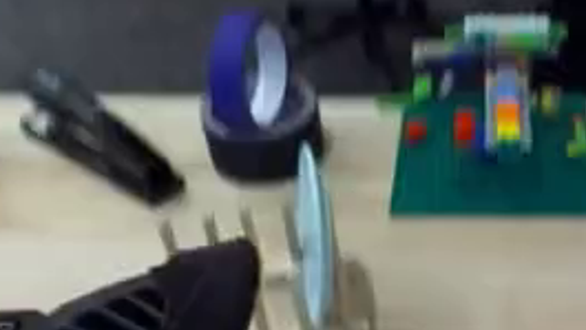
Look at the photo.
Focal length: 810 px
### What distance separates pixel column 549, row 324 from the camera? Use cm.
About 49 cm

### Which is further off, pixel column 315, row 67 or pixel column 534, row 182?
Pixel column 315, row 67

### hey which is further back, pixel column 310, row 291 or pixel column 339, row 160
Pixel column 339, row 160

